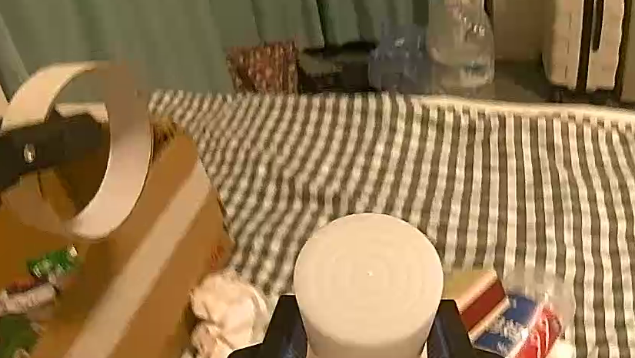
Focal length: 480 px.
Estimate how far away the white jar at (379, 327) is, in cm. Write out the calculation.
Actual span ~ 2.7 cm
Edge pixels: (300, 317), (428, 334)
Apparent span = sqrt((428 - 300)**2 + (334 - 317)**2) = 129 px
Depth = focal length * actual span / apparent span = 480 * 2.7 / 129 = 10.0 cm
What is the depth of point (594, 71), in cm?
160.7
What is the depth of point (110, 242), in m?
0.28
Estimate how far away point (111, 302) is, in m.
0.28
